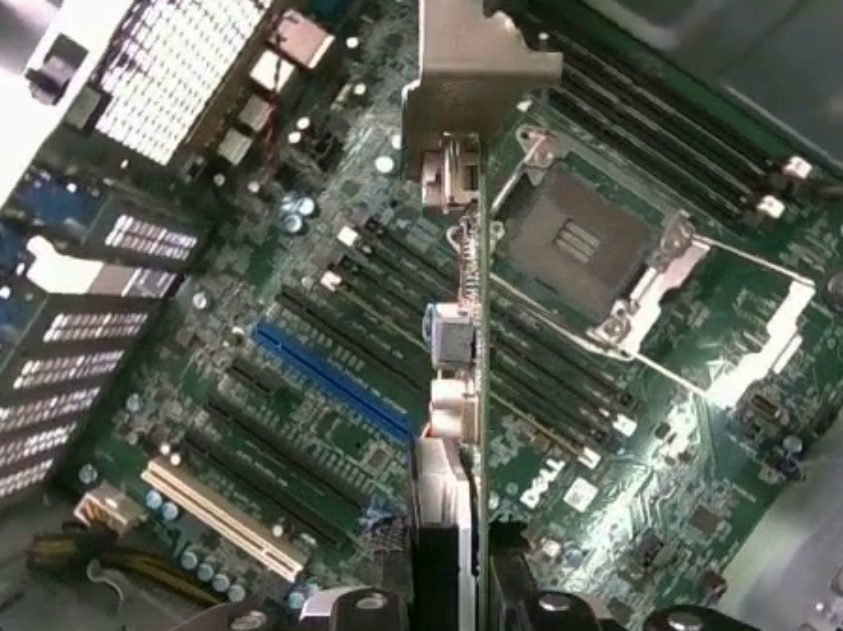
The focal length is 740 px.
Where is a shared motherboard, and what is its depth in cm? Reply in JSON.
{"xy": [693, 314], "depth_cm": 33.8}
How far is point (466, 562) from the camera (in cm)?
13.5
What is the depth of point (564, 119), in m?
0.338
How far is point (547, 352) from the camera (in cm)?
33.8
